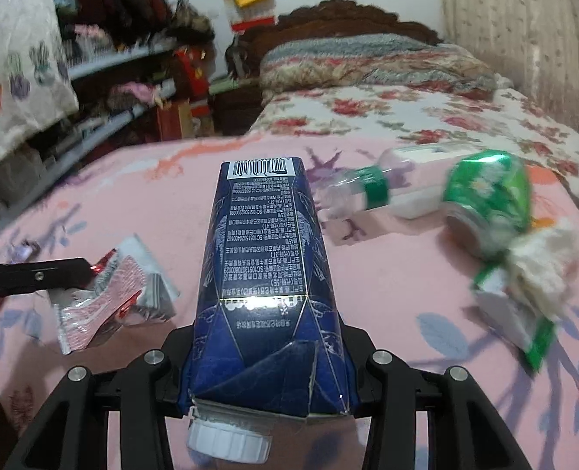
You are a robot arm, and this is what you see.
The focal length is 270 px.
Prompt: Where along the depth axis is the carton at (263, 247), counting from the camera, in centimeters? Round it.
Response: About 9 cm from the camera.

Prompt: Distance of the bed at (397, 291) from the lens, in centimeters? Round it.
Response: Its depth is about 19 cm.

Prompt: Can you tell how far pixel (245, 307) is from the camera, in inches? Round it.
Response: I'd say 3 in.

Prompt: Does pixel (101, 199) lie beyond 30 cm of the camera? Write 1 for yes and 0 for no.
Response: 1

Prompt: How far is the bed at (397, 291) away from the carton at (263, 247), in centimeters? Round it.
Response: They're about 14 cm apart.

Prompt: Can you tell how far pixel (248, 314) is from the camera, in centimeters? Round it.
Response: Its depth is about 7 cm.

